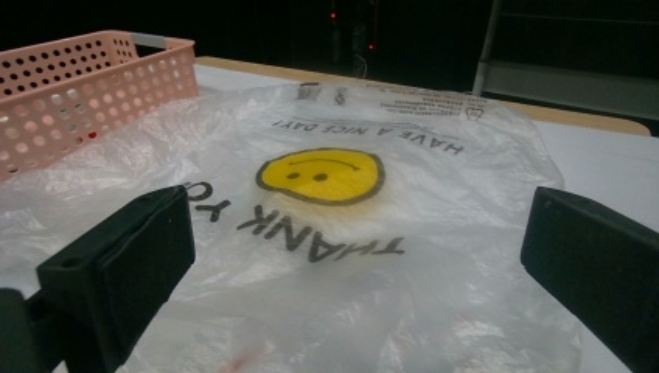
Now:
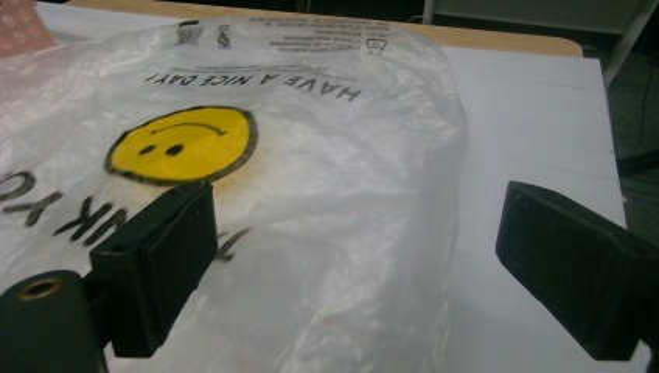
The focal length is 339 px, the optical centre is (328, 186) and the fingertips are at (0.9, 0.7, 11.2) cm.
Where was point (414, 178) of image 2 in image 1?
[519, 217]
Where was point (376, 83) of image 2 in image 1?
[477, 142]
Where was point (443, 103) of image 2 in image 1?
[538, 162]
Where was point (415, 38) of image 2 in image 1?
[509, 110]
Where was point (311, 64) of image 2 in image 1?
[418, 123]
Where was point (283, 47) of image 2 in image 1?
[392, 108]
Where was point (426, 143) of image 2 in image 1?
[527, 191]
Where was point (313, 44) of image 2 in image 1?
[418, 108]
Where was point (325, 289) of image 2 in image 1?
[464, 288]
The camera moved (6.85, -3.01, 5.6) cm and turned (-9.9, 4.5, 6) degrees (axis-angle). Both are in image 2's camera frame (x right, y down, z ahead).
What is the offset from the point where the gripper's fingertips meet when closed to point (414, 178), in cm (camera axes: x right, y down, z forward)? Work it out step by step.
In image 1: (519, 217)
Lens distortion: small
Without the rotation = (519, 217) rotated by (9.9, -4.5, -6) degrees = (485, 140)
Shift in x = 485 - 414 = 71 px
Pixels from centre = 485 - 328 = 157 px
Depth = (focal length * move right - pixels from centre * move ahead) / shift = (339 * 6.85 - 157 * 5.6) / 71 = (2322.15 - 879.2) / 71 = 1442.95 / 71 = 20.3 cm
Right of the camera = (x - centre x) * depth / focal length = (414 - 328) * 20.3 / 339 = 5.1 cm
Down from the camera = (y - centre y) * depth / focal length = (178 - 186) * 20.3 / 339 = -0.5 cm
From the fingertips = (right, down, depth) - fingertips = (5.1, -0.5, 20.3) - (0.9, 0.7, 11.2) = (4.2, -1.2, 9.1) cm
Would the fingertips close on that exact spot? no
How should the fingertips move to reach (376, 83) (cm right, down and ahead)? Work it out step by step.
In image 1: (477, 142)
Lens distortion: small
Without the rotation = (477, 142) rotated by (9.9, -4.5, -6) degrees = (443, 68)
Shift in x = 443 - 376 = 67 px
Pixels from centre = 443 - 328 = 115 px
Depth = (focal length * move right - pixels from centre * move ahead) / shift = (339 * 6.85 - 115 * 5.6) / 67 = (2322.15 - 644) / 67 = 1678.15 / 67 = 25.0 cm
Right of the camera = (x - centre x) * depth / focal length = (376 - 328) * 25.0 / 339 = 3.5 cm
Down from the camera = (y - centre y) * depth / focal length = (83 - 186) * 25.0 / 339 = -7.6 cm
From the fingertips = (right, down, depth) - fingertips = (3.5, -7.6, 25.0) - (0.9, 0.7, 11.2) = (2.6, -8.3, 13.8) cm
Would the fingertips close on that exact spot? no
